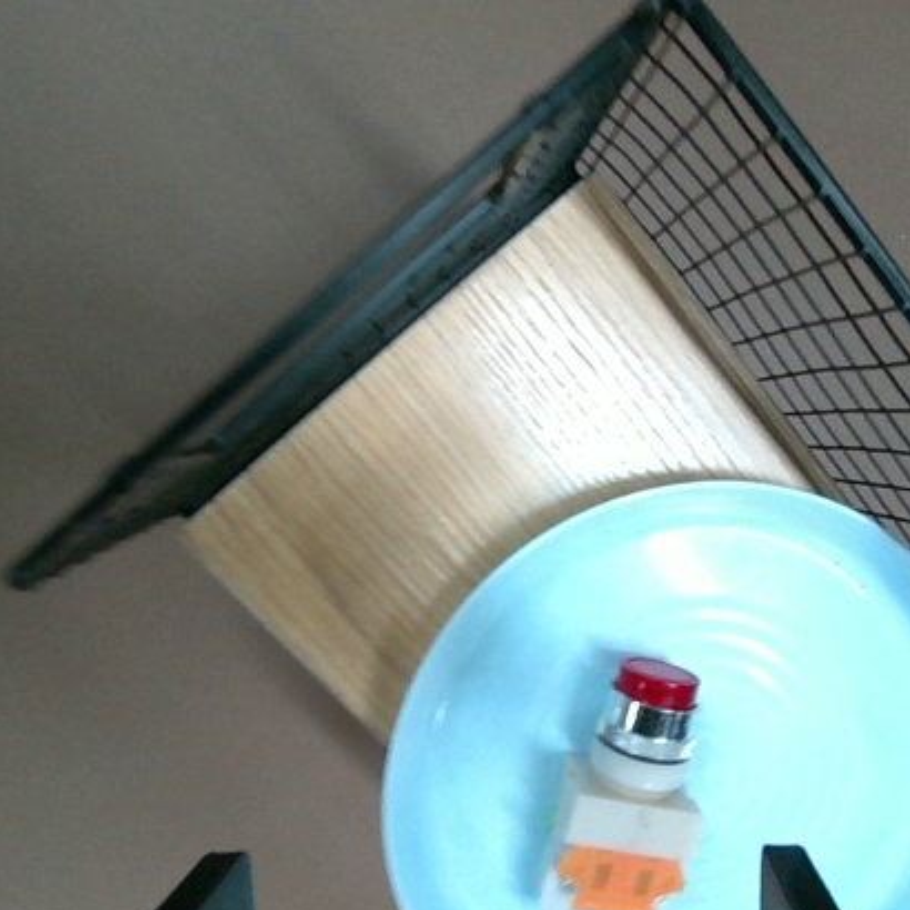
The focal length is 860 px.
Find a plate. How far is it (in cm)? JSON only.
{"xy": [848, 715], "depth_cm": 26.5}
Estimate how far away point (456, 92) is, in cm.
37.1
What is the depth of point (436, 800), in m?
0.243
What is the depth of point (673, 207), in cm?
39.4
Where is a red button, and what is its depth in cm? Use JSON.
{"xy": [655, 682], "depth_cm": 23.4}
